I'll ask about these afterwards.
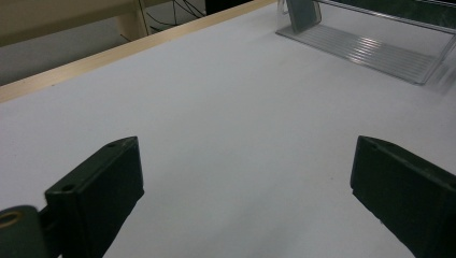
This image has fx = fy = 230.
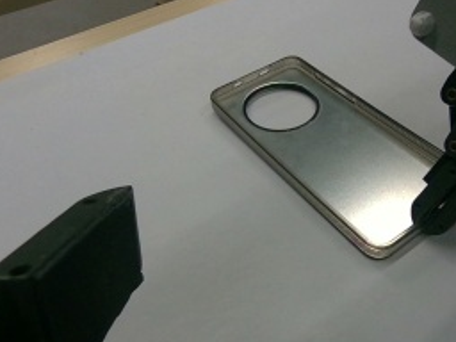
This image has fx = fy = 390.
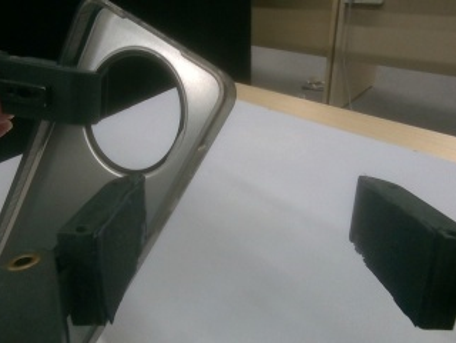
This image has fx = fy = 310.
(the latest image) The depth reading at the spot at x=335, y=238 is 254 mm.
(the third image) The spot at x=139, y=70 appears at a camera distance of 1036 mm.
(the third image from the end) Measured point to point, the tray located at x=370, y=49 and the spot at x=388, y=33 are 32 mm apart.
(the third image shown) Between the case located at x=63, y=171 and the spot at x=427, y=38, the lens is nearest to the case located at x=63, y=171.
